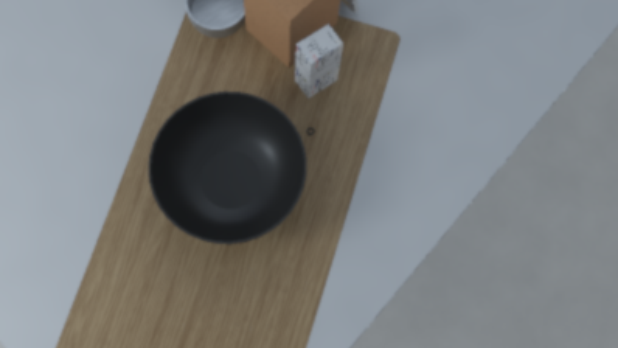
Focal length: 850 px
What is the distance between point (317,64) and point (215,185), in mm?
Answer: 202
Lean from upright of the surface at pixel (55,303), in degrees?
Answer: 90
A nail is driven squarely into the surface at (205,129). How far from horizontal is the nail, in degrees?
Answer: 45
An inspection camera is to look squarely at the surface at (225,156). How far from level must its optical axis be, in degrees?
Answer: 88
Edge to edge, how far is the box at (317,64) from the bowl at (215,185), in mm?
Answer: 54
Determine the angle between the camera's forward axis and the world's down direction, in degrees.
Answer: 16
